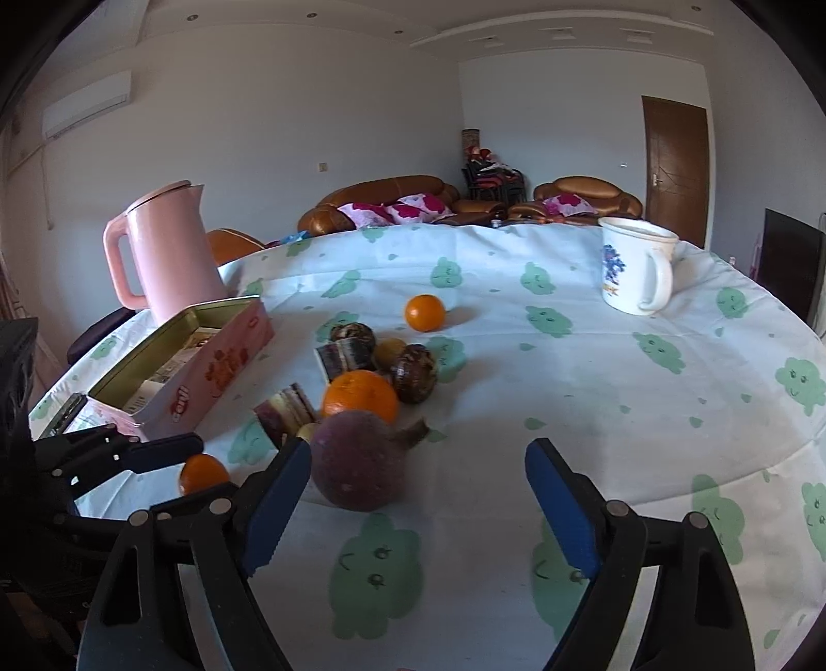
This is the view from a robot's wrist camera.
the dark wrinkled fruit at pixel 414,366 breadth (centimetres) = 3.0
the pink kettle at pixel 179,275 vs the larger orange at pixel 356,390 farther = pink kettle
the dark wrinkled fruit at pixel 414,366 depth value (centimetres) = 20.4
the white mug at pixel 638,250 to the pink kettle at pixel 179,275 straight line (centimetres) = 59.1
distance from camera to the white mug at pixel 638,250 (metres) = 0.254
